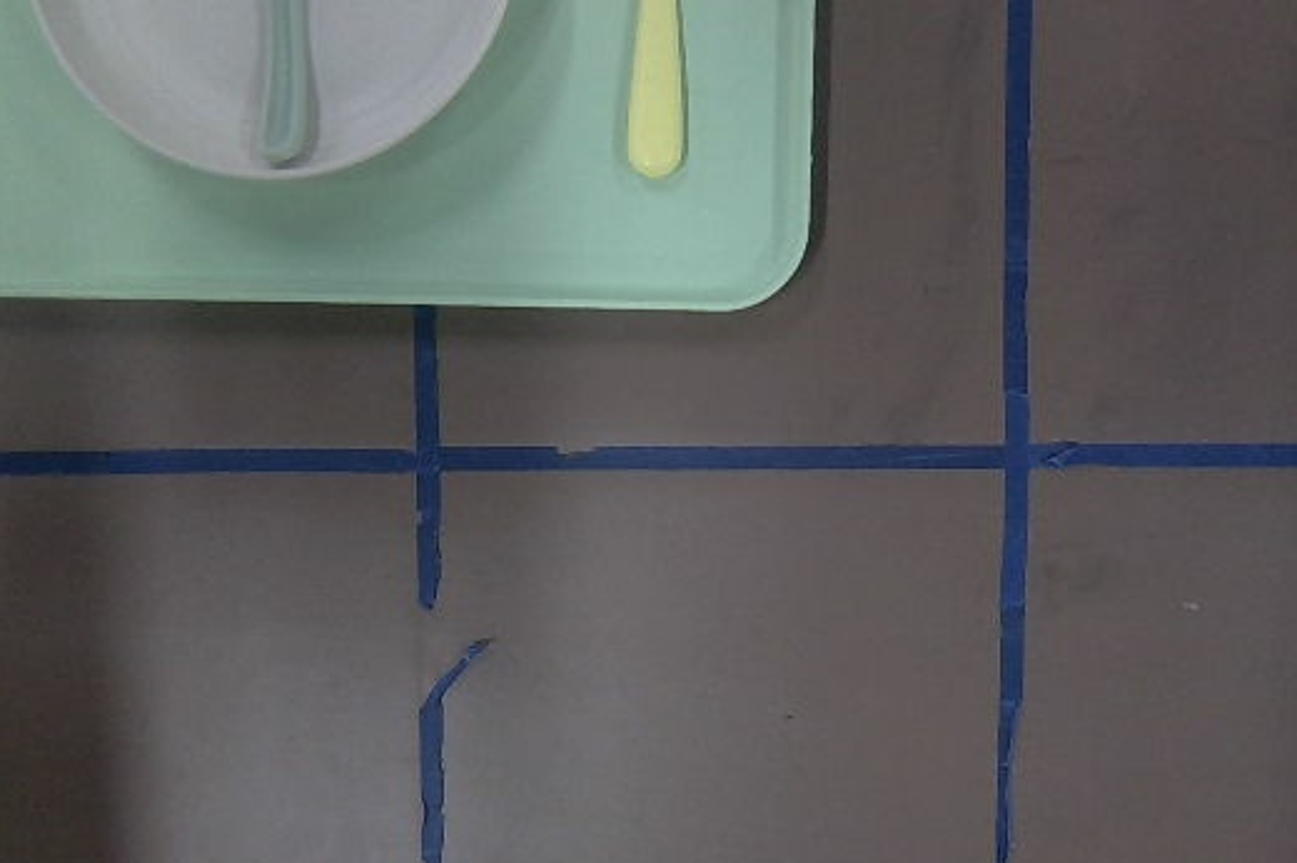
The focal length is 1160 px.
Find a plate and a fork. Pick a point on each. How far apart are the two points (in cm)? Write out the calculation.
Plate: pixel (437, 48), depth ≈ 46.8 cm
Fork: pixel (662, 48), depth ≈ 46.4 cm
Difference across the image ≈ 9.1 cm
Depth difference = 46.8 − 46.4 = 0.4 cm
Total distance = √(difference across the image² + depth difference²) = √(9.1² + 0.4²) = 9.1 cm
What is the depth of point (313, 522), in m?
0.48
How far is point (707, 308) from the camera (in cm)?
46.6
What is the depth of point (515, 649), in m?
0.48
